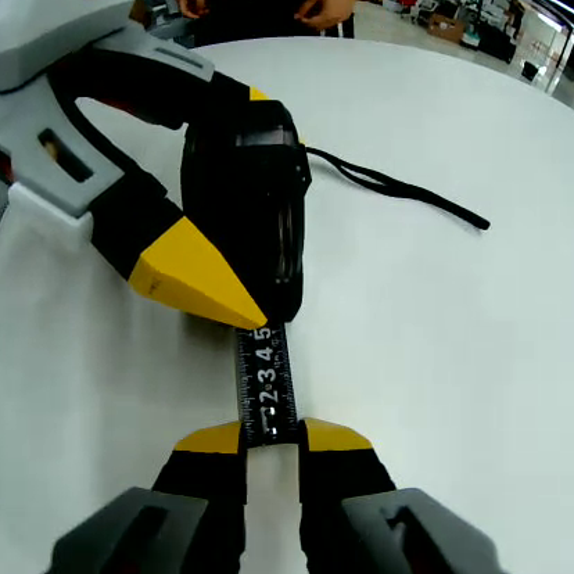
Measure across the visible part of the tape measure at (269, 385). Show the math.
Actual size: about 2.2 cm
Endpoints: (239, 390), (291, 382)
Size in pixels = sqrt((291 - 239)^2 + (390 - 382)^2) = 53 px
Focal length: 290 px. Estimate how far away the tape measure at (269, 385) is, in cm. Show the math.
Distance = focal length * actual size / size in pixels = 290 * 2.2 / 53 = 12.0 cm
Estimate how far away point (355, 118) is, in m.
0.22
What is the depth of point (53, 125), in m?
0.07
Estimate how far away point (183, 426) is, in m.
0.12
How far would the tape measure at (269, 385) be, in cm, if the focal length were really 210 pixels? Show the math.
Distance = focal length * actual size / size in pixels = 210 * 2.2 / 53 = 8.7 cm
